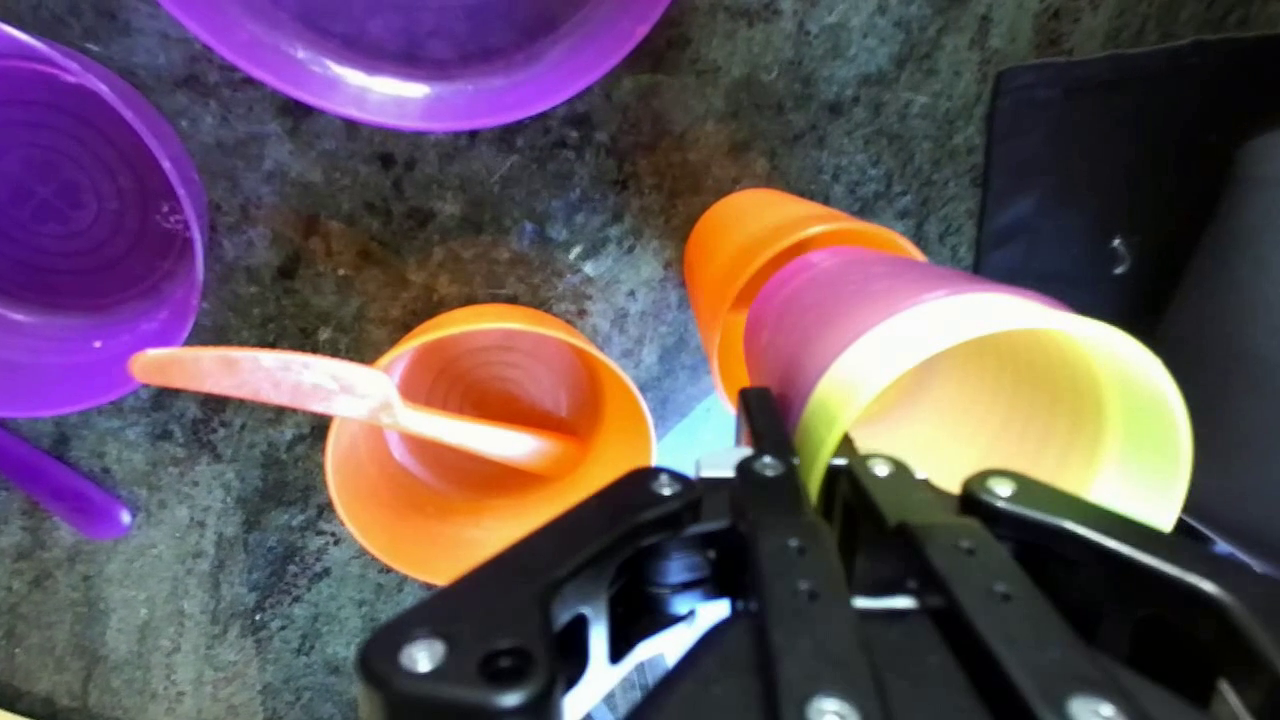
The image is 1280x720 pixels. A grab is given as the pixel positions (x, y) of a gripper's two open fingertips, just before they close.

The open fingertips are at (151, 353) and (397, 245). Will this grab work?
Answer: No

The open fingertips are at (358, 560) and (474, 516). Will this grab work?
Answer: No

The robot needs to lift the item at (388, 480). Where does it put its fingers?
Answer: [[315, 474], [507, 381]]

